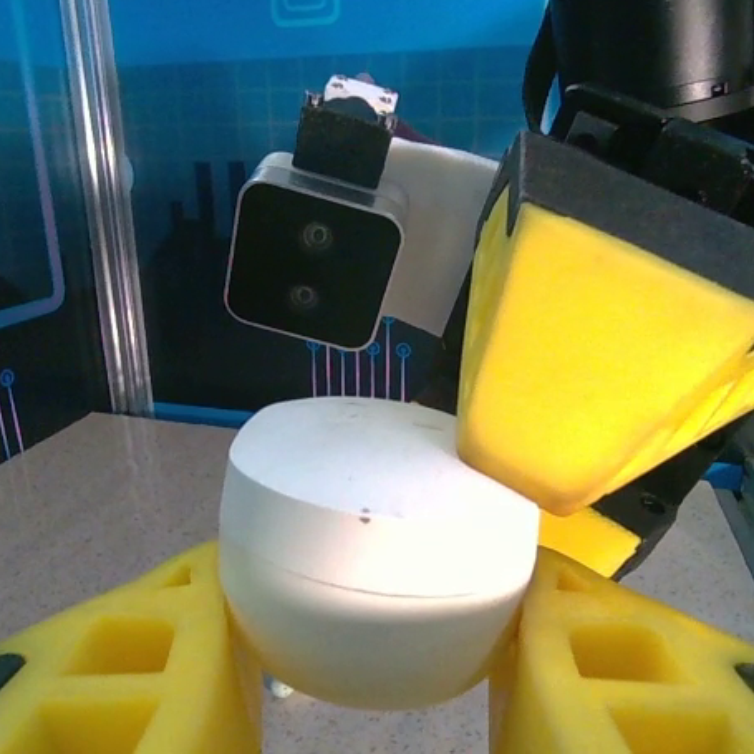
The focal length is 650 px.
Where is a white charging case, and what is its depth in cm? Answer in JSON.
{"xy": [378, 559], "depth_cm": 6.3}
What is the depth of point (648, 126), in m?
0.132
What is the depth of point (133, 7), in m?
0.713
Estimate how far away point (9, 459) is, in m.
0.681
